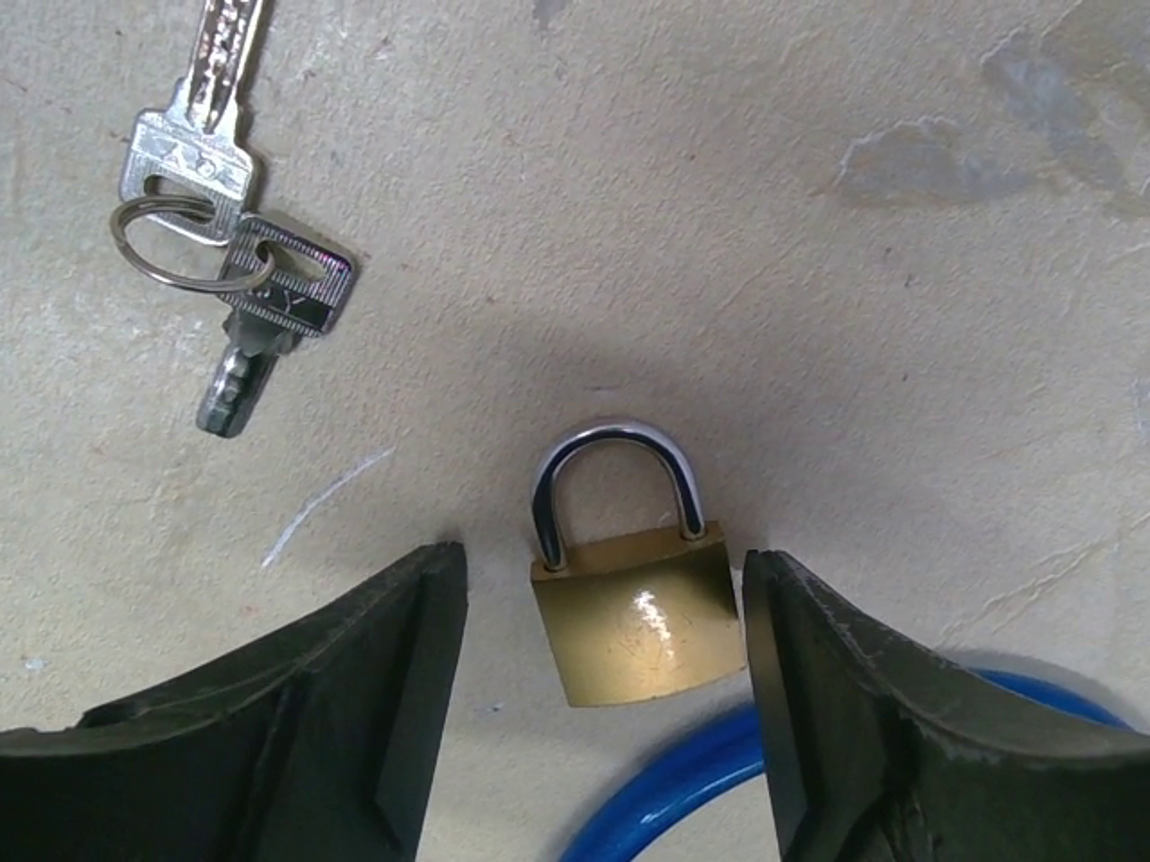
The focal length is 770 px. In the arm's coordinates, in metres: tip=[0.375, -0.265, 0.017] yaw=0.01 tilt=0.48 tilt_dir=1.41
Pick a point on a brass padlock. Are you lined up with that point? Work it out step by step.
Brass padlock: pixel (635, 591)
Where the gripper would land: (603, 564)
Error right in the picture ≈ 0.006 m
Error up in the picture ≈ -0.003 m
Picture right, in the arm's axes = (cos(yaw), sin(yaw)) = (cos(0.01), sin(0.01)) = (1.000, 0.010)
Picture up, in the arm's axes = (-sin(yaw), cos(yaw)) = (-0.010, 1.000)
Move = error right × picture right + error up × picture up = 0.006 × (1.000, 0.010) + (-0.003) × (-0.010, 1.000) = (0.006, -0.003) m
Goal = tip + move = (0.375, -0.265) + (0.006, -0.003) = (0.381, -0.268) m
Length of the move = √(0.006² + (-0.003)²) = 0.007 m
Lined up (within 0.02 m)? 0.007 < 0.02, so yes
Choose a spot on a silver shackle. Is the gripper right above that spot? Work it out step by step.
Silver shackle: pixel (608, 430)
Where the gripper would land: (603, 564)
Error right in the picture ≈ 0.001 m
Error up in the picture ≈ 0.026 m
Picture right, in the arm's axes = (cos(yaw), sin(yaw)) = (cos(0.01), sin(0.01)) = (1.000, 0.010)
Picture up, in the arm's axes = (-sin(yaw), cos(yaw)) = (-0.010, 1.000)
Move = error right × picture right + error up × picture up = 0.001 × (1.000, 0.010) + 0.026 × (-0.010, 1.000) = (0.001, 0.026) m
Goal = tip + move = (0.375, -0.265) + (0.001, 0.026) = (0.376, -0.239) m
Length of the move = √(0.001² + 0.026²) = 0.026 m
Lined up (within 0.02 m)? 0.026 ≥ 0.02, so no
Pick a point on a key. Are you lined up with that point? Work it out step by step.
Key: pixel (185, 142)
Where the gripper would land: (603, 564)
Error right in the picture ≈ -0.062 m
Error up in the picture ≈ 0.075 m
Picture right, in the arm's axes = (cos(yaw), sin(yaw)) = (cos(0.01), sin(0.01)) = (1.000, 0.010)
Picture up, in the arm's axes = (-sin(yaw), cos(yaw)) = (-0.010, 1.000)
Move = error right × picture right + error up × picture up = -0.062 × (1.000, 0.010) + 0.075 × (-0.010, 1.000) = (-0.063, 0.074) m
Goal = tip + move = (0.375, -0.265) + (-0.063, 0.074) = (0.312, -0.191) m
Length of the move = √((-0.063)² + 0.074²) = 0.097 m
Lined up (within 0.02 m)? 0.097 ≥ 0.02, so no
